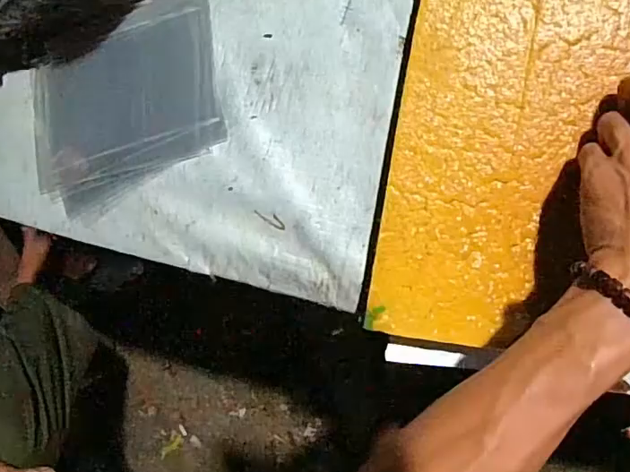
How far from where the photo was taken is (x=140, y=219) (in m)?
0.387

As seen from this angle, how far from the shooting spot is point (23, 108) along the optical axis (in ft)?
1.302

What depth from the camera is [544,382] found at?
225 millimetres

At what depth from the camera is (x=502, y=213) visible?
1.071 ft

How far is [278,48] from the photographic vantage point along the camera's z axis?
1.196ft

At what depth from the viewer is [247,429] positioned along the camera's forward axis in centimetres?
108.8

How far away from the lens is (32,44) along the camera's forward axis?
1.284 ft

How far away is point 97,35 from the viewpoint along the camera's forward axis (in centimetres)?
38.2

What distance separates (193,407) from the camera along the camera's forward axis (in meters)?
1.094

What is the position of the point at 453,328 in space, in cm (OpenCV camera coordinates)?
(8.7, 5.8, 33.7)
